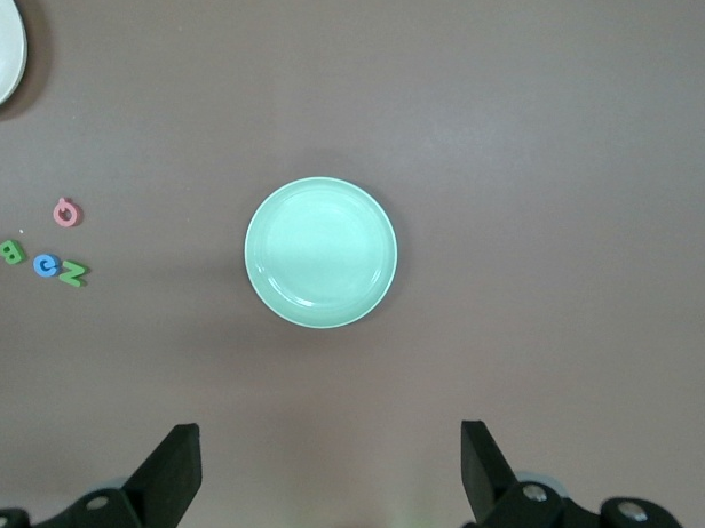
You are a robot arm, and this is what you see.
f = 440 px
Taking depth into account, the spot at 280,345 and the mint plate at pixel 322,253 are 15 cm apart.
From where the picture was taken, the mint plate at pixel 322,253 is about 60 cm away.
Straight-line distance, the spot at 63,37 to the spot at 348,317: 51 cm.
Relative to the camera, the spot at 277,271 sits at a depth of 60 cm.
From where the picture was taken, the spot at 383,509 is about 66 cm away.
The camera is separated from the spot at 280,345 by 63 cm.
